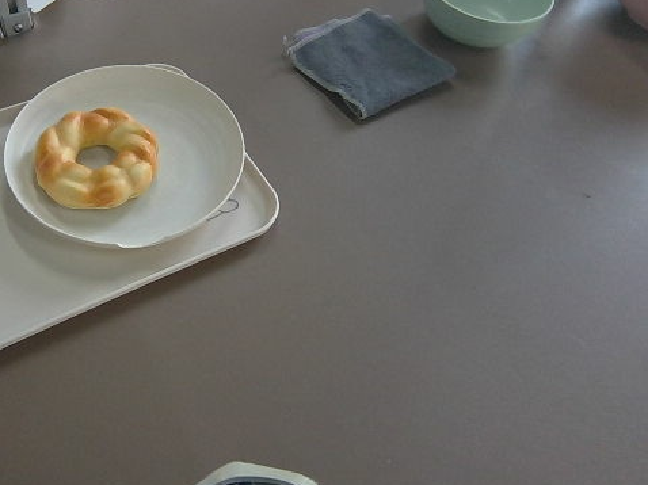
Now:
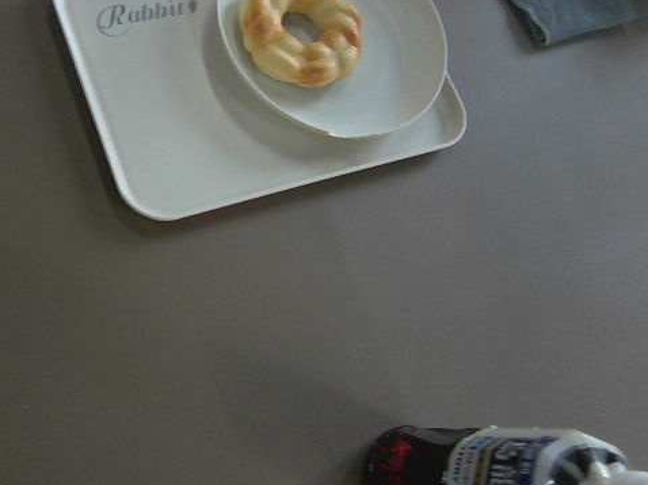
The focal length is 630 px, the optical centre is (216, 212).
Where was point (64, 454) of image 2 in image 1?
out of view
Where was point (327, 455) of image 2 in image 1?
out of view
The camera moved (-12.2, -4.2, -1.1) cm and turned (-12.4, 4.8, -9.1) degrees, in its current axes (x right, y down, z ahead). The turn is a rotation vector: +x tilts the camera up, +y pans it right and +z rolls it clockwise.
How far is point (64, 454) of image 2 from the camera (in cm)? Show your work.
Same point in image 1: out of view, so can't triangulate
Estimated depth ~ 39.0 cm
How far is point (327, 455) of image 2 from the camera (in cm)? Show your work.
Same point in image 1: out of view, so can't triangulate
Estimated depth ~ 42.1 cm
